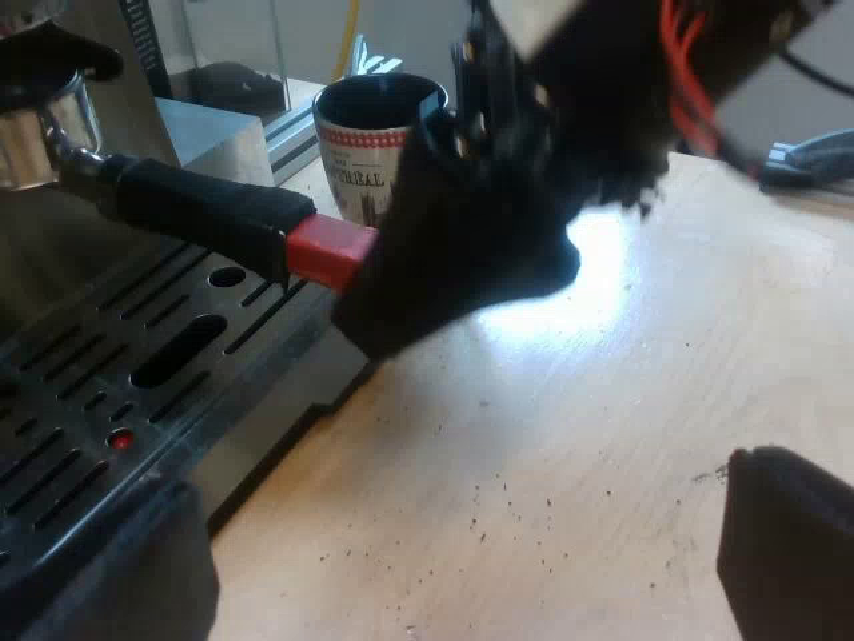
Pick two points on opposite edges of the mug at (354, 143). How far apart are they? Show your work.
Physical size ≈ 8.7 cm
Edge pixels: (332, 195), (385, 74)
Size in the image = √((385 − 332)² + (195 − 74)²) = 132 px
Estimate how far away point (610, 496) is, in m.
0.370
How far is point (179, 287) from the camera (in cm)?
40.8
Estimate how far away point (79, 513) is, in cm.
30.5
